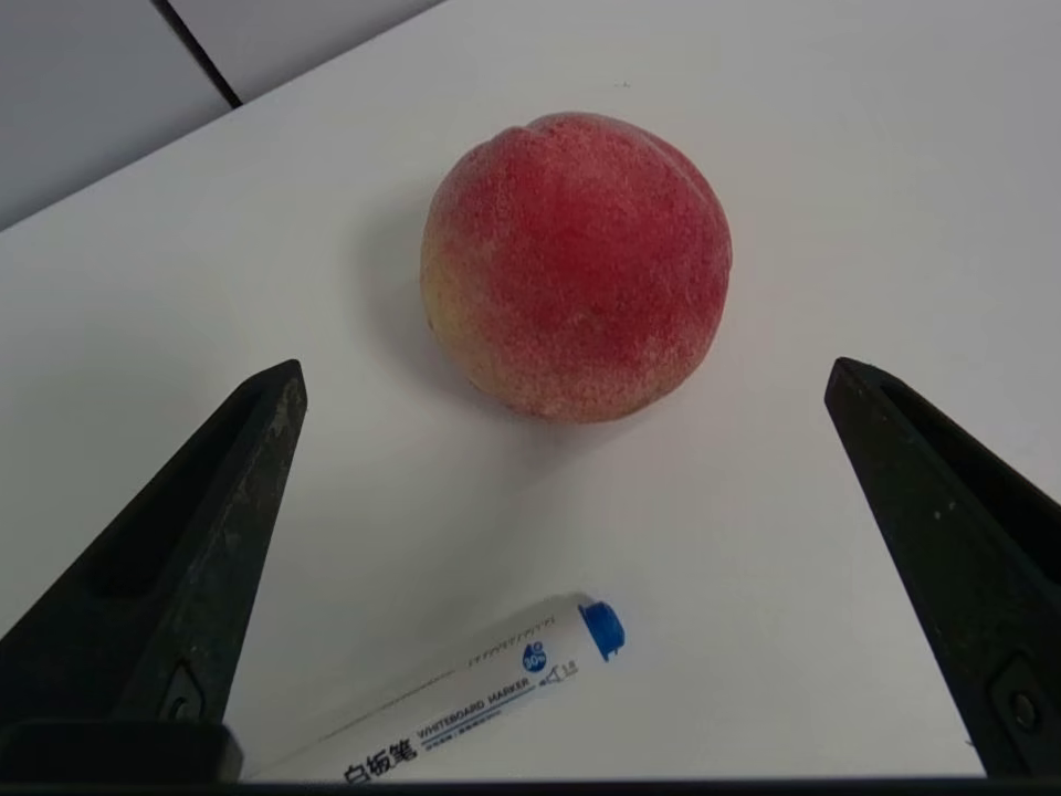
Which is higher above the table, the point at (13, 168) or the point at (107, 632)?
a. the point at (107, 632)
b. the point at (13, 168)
a

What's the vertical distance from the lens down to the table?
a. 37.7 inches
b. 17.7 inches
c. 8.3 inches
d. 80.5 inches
c

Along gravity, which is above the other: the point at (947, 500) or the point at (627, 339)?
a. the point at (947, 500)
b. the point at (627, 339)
a

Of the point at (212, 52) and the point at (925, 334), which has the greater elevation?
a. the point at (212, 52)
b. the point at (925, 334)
a

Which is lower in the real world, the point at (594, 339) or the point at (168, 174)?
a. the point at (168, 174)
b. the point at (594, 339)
a

